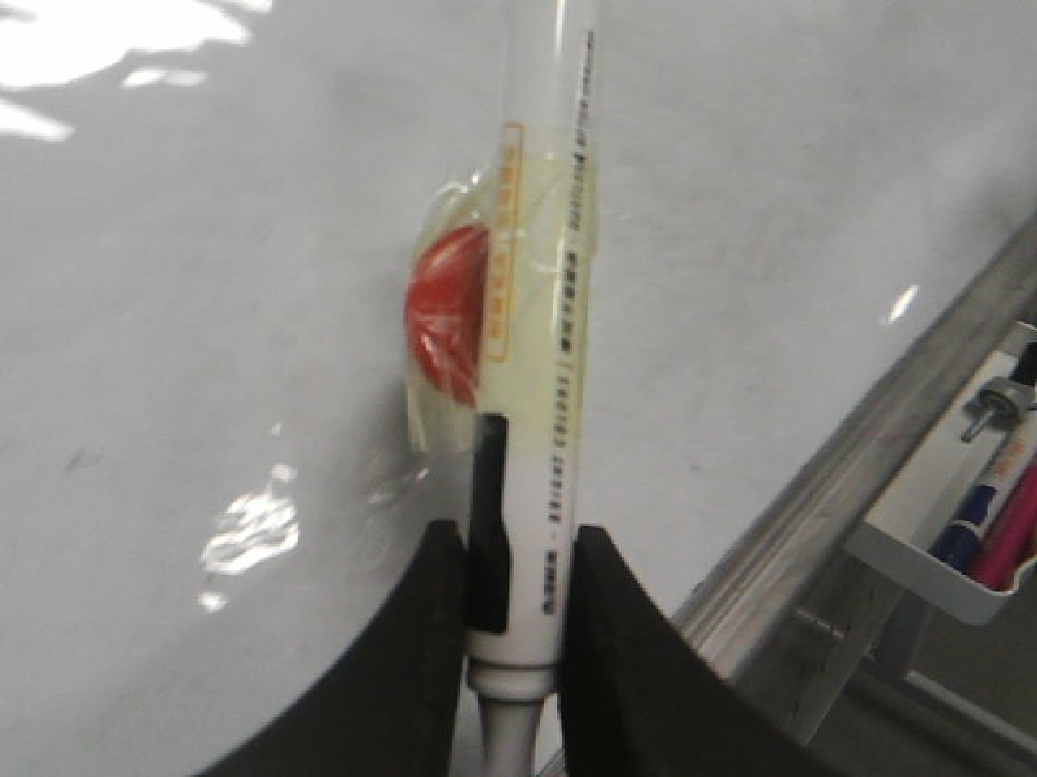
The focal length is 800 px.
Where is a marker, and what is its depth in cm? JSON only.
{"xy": [543, 324], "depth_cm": 10.7}
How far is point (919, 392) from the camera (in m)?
0.237
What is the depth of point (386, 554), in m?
0.151
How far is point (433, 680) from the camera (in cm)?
7.6
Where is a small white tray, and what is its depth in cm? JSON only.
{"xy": [924, 488], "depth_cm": 41.8}
